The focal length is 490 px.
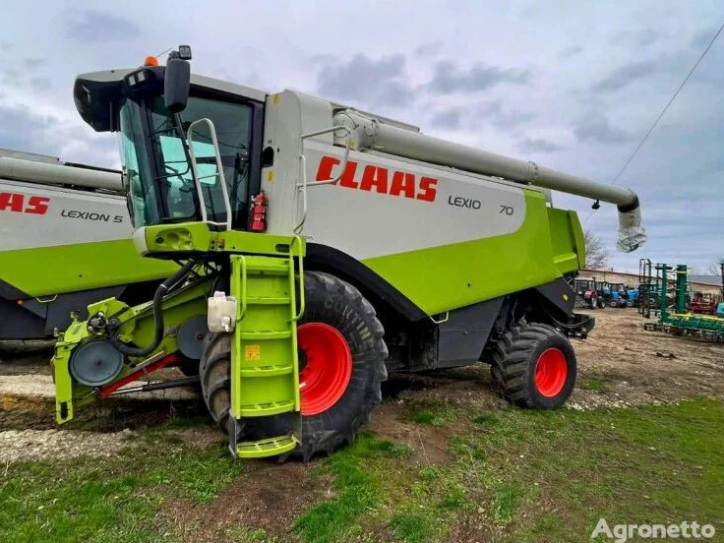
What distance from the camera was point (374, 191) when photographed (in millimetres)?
4639

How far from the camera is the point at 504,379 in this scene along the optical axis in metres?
5.67

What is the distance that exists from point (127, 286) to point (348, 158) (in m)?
5.33

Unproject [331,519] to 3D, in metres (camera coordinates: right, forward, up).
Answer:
(-0.18, 2.91, -1.47)

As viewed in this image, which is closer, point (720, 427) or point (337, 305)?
point (337, 305)

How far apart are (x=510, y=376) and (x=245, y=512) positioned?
3.58 metres

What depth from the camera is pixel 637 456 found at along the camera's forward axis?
4318 millimetres

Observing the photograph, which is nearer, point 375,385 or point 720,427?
point 375,385

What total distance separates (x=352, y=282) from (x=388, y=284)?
0.34 metres

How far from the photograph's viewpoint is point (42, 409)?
4.82 meters

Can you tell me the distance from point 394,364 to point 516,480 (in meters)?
1.92

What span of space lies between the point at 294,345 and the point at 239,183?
163 centimetres

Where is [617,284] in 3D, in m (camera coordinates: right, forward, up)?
(17.74, 34.50, -0.92)

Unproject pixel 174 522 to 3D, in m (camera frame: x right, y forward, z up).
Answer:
(-1.09, 2.85, -1.47)

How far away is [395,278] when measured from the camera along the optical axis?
187 inches

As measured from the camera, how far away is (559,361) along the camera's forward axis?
602cm

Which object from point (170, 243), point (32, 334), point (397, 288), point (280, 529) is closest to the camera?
point (280, 529)

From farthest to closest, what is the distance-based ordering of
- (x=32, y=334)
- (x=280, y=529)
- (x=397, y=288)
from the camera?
(x=32, y=334) > (x=397, y=288) > (x=280, y=529)

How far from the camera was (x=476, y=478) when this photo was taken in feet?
12.0

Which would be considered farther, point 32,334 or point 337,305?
point 32,334

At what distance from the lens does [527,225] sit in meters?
5.99

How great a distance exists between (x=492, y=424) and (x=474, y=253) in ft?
5.90

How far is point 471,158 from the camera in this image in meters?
5.58
